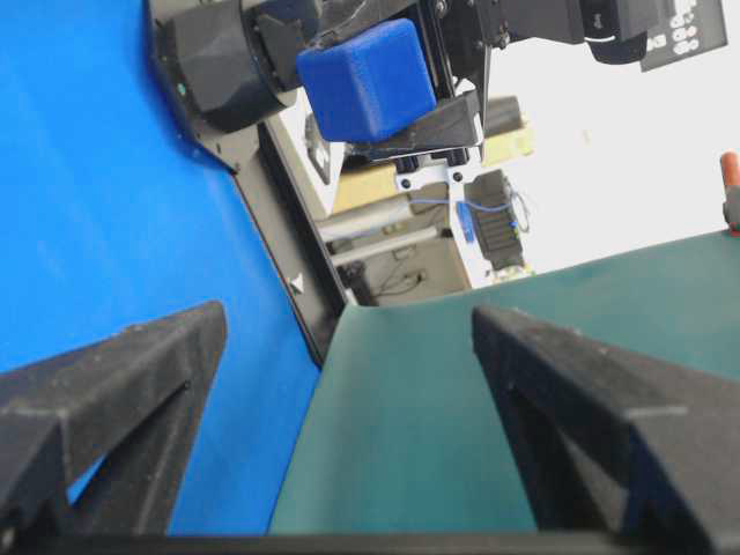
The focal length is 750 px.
> Depth estimate for the point at (133, 202), please.
0.610 m.
> Depth reading at the point at (91, 81)?
0.595 m.
> Let me know how far beyond the point at (23, 428) the point at (257, 141) sits along the viewing direction.
0.755 m.
> Tell me the distance from the camera to the point at (20, 272).
0.471 m.
> How far away from the viewer does the point at (235, 480) sit?
0.657 m.
> how far away is the point at (606, 75) from the camera in this shot
2.721 m.
> Work out how far the point at (257, 141) is from the point at (235, 480).
0.379 m.
> How far is the point at (20, 272) from the point at (133, 202)?
0.154 m.
